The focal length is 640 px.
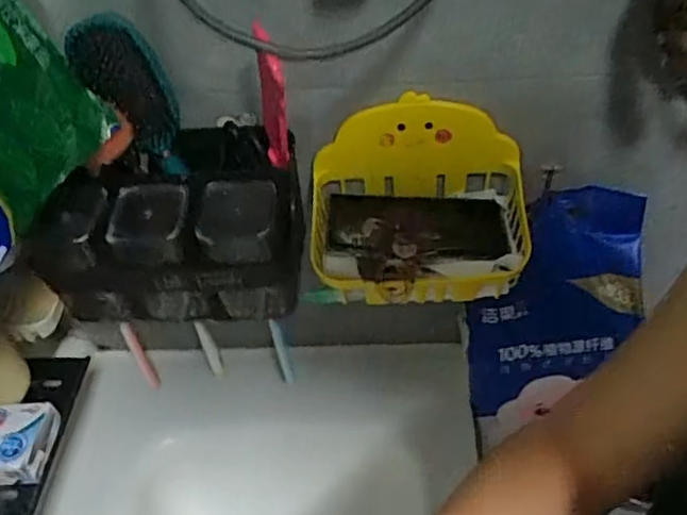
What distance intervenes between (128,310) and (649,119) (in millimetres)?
484

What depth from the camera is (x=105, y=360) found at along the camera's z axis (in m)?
0.775

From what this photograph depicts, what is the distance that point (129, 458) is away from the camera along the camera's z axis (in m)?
0.700

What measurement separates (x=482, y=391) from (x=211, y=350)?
11.58 inches

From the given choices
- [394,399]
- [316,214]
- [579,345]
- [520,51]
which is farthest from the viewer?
[394,399]

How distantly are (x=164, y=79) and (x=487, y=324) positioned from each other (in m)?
0.393

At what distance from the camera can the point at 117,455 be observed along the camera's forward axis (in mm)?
698

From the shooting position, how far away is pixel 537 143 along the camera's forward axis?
1.922 feet

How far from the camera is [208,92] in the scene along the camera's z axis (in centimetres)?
54.6

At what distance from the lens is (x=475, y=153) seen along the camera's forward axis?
580 millimetres

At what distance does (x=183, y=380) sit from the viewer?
0.753 meters

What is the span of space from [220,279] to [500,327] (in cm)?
30.3

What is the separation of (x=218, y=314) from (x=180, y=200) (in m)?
0.108

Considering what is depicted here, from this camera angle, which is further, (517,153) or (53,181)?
(517,153)

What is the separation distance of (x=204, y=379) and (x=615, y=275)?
469mm

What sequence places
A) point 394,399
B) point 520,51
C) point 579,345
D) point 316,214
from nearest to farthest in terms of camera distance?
1. point 520,51
2. point 316,214
3. point 579,345
4. point 394,399

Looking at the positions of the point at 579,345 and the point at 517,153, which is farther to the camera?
the point at 579,345

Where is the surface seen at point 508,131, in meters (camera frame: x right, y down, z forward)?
(0.150, -0.114, 0.578)

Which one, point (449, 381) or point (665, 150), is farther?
point (449, 381)

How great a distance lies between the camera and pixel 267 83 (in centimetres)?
47.4

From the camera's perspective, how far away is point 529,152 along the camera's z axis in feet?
1.934

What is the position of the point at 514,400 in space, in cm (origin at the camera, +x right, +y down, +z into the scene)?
(18.7, 15.7, 69.9)

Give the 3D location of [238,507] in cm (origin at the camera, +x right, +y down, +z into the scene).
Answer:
(-11.9, 28.3, 72.2)
